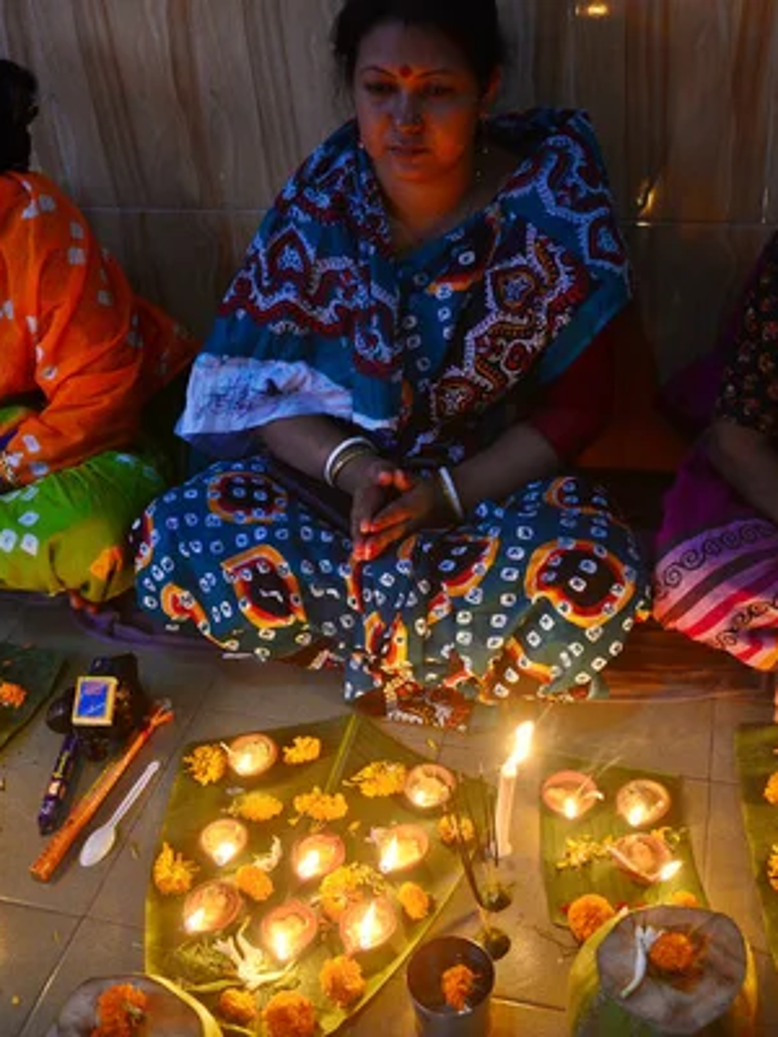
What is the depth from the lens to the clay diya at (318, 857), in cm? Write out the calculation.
Edge pixels: (290, 857), (345, 857)
Actual span across the view ≈ 10.9 cm
Span in the image = 345 - 290 = 55 px
Focal length ≈ 1080 px
Depth = focal length * actual span / span in the image = 1080 * 10.9 / 55 = 214.0 cm
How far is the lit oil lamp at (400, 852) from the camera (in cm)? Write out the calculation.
Edge pixels: (377, 847), (429, 847)
Actual span across the view ≈ 10.5 cm
Span in the image = 429 - 377 = 52 px
Depth = focal length * actual span / span in the image = 1080 * 10.5 / 52 = 218.1 cm
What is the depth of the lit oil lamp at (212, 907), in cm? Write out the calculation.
Edge pixels: (183, 906), (242, 906)
Actual span across the view ≈ 11.5 cm
Span in the image = 242 - 183 = 59 px
Depth = focal length * actual span / span in the image = 1080 * 11.5 / 59 = 210.5 cm
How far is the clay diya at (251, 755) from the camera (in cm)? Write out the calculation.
Edge pixels: (226, 755), (278, 755)
Actual span across the view ≈ 11.6 cm
Span in the image = 278 - 226 = 52 px
Depth = focal length * actual span / span in the image = 1080 * 11.6 / 52 = 240.9 cm
